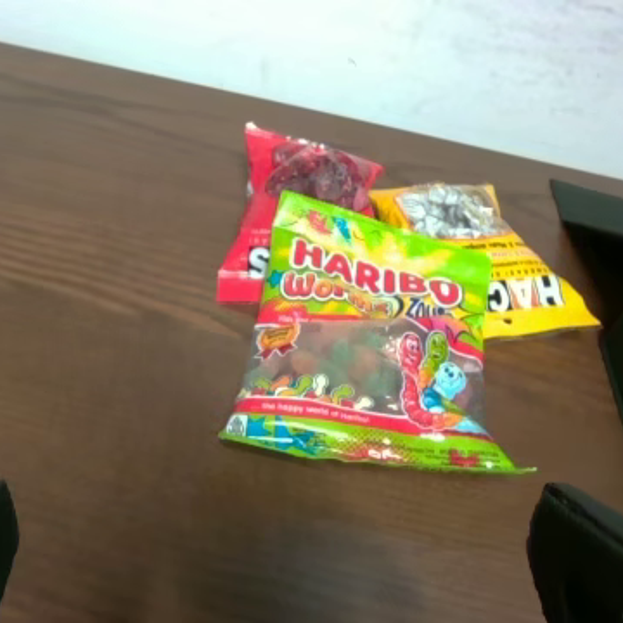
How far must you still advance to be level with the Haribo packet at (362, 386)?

16.8 centimeters forward.

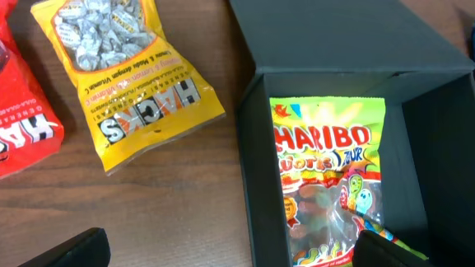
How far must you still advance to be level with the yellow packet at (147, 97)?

15.2 centimeters forward.

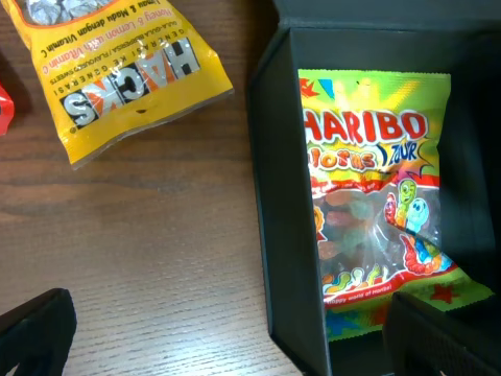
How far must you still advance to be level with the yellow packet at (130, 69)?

15.0 centimeters forward.

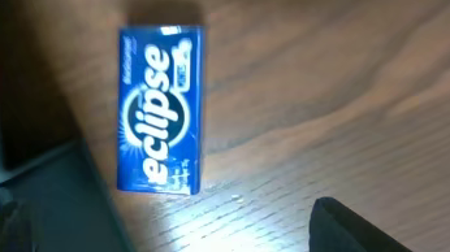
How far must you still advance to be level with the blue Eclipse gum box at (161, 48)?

10.7 centimeters forward.

